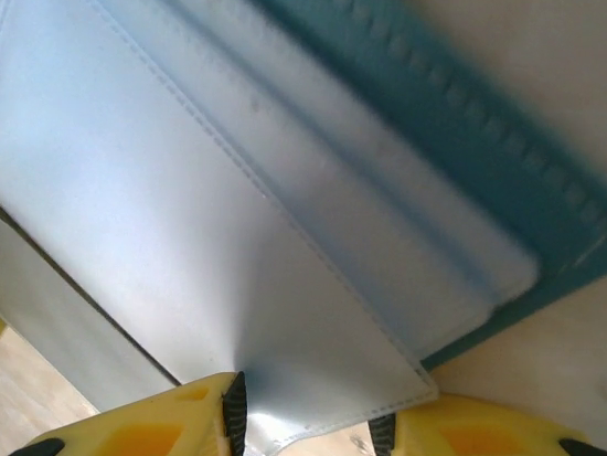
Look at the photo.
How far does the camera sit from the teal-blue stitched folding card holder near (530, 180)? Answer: Looks like 5.4 centimeters.
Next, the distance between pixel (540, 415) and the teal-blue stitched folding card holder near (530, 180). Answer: Straight line: 4.2 centimeters.
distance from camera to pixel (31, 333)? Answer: Approximately 14.4 centimeters.
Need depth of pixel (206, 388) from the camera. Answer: Somewhere near 8.1 centimeters.
